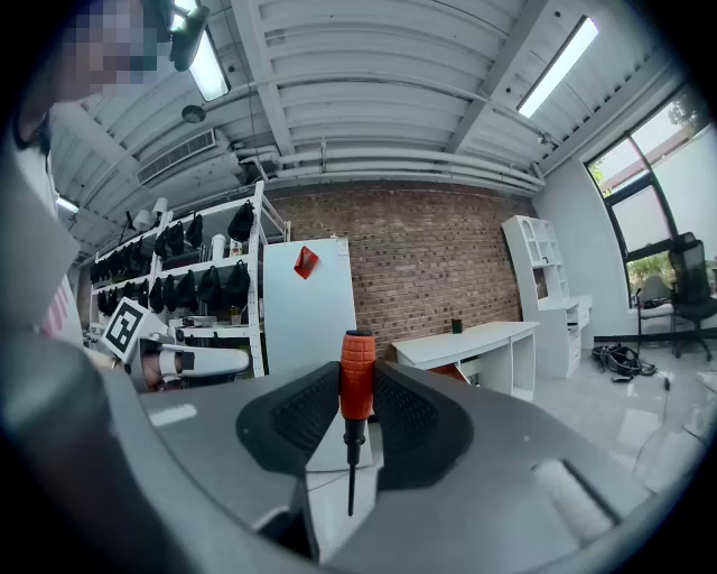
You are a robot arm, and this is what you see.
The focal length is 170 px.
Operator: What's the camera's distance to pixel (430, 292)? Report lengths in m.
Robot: 1.65 m
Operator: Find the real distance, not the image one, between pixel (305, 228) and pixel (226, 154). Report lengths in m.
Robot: 1.12 m
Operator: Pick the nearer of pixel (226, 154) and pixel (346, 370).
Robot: Pixel (346, 370)
